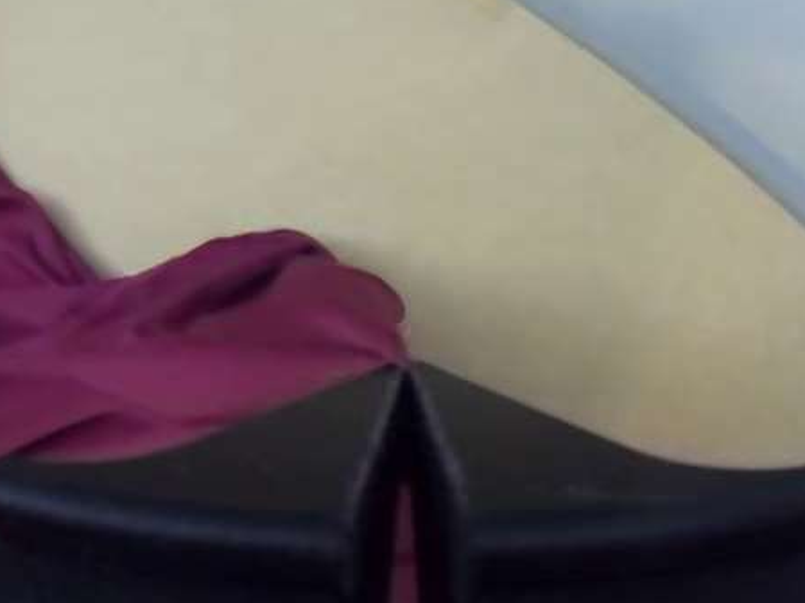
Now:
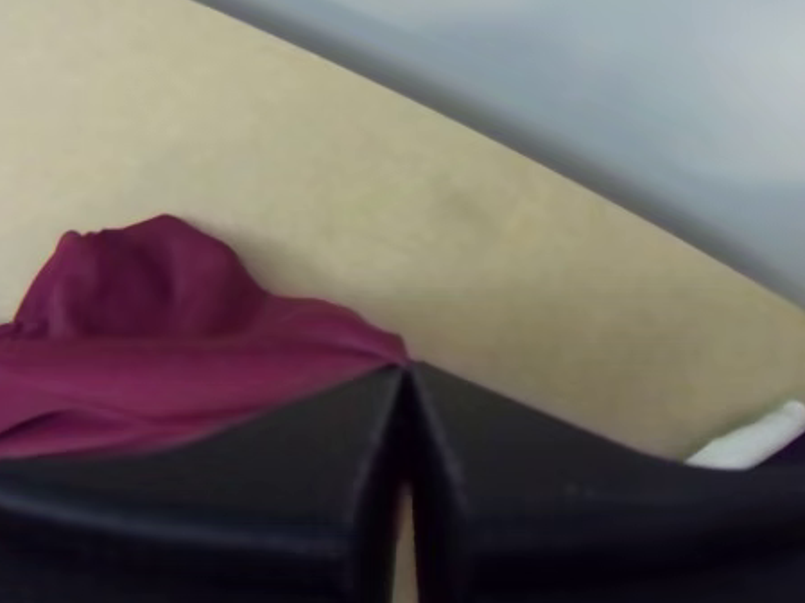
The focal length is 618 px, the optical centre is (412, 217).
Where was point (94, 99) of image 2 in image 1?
[578, 189]
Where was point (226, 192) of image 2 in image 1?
[700, 312]
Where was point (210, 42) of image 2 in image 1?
[686, 160]
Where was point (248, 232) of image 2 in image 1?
[713, 352]
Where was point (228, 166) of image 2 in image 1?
[702, 287]
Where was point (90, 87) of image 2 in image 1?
[573, 174]
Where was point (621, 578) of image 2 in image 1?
on the gripper
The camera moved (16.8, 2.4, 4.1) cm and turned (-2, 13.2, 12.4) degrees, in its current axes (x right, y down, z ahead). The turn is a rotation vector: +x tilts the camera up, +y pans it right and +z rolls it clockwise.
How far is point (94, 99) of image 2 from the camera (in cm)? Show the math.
In image 1: (578, 189)
Lens distortion: too large to triangulate
Depth ≈ 27.9 cm
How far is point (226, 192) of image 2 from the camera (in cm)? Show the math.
In image 1: (700, 312)
Lens distortion: too large to triangulate
Depth ≈ 27.4 cm
